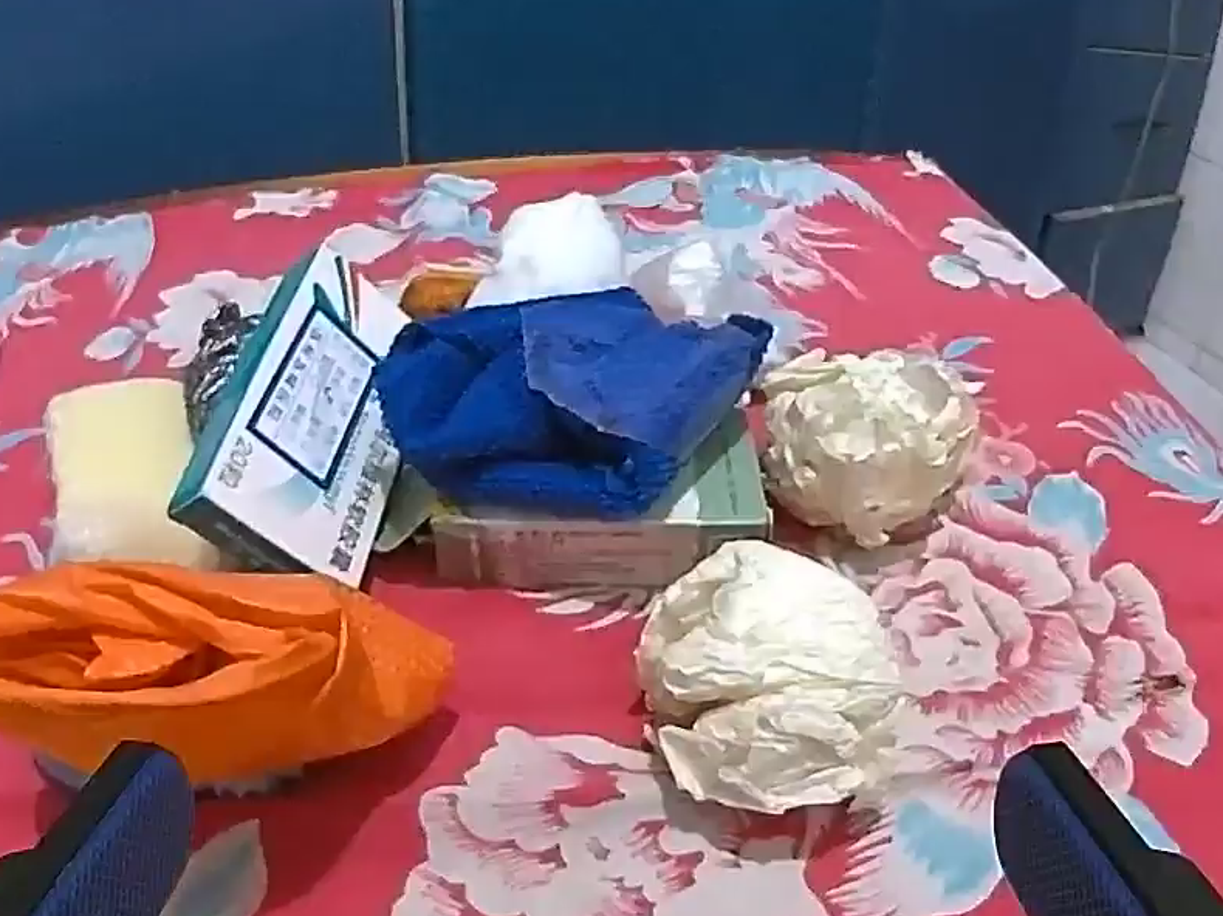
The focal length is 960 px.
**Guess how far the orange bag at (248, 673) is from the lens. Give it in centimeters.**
14.5

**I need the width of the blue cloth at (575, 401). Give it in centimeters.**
5.5

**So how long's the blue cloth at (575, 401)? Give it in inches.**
3.4

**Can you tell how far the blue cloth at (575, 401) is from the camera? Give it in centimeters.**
21.8

